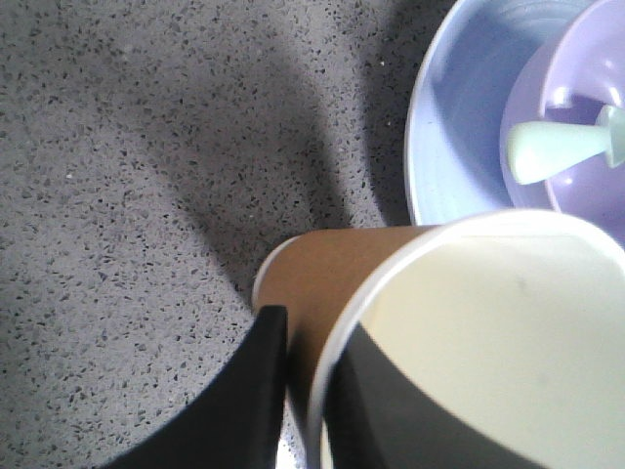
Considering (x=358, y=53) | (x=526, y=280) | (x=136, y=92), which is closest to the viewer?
(x=526, y=280)

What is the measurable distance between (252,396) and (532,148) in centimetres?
13.3

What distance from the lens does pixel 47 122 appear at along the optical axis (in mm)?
198

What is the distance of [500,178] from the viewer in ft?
0.794

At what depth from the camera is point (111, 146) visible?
20.5 centimetres

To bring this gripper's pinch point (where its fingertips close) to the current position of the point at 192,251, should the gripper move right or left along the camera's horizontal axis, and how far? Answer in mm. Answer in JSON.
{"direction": "left", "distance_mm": 50}

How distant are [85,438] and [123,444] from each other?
0.61 inches

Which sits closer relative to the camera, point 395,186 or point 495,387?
point 495,387

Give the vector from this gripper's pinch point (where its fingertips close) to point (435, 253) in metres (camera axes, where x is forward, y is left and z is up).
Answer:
(0.032, -0.040, 0.017)

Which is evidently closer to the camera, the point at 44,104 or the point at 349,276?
the point at 349,276

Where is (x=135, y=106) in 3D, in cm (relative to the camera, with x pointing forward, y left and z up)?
(20.7, 7.2, 4.5)

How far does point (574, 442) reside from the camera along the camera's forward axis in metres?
0.119

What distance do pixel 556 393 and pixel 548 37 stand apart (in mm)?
193

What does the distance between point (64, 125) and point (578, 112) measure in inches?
9.79

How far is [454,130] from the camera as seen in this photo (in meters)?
0.234

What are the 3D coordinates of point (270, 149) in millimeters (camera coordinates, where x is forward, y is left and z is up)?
(224, 16, 29)

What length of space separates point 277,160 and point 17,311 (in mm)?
124

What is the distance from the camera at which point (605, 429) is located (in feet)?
0.387

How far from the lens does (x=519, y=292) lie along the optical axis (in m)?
0.135

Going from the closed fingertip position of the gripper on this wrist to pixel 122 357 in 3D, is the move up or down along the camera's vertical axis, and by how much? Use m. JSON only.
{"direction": "down", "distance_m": 0.031}

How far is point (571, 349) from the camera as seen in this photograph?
12.4 centimetres

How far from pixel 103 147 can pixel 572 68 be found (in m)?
0.234

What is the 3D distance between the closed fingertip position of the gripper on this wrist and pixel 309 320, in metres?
0.012

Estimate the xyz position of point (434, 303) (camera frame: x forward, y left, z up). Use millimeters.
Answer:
(154, -41, -29)

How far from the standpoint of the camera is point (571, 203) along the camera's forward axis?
0.260 m

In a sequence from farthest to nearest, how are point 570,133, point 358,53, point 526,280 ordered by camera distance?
1. point 358,53
2. point 570,133
3. point 526,280

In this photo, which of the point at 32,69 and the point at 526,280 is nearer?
the point at 526,280
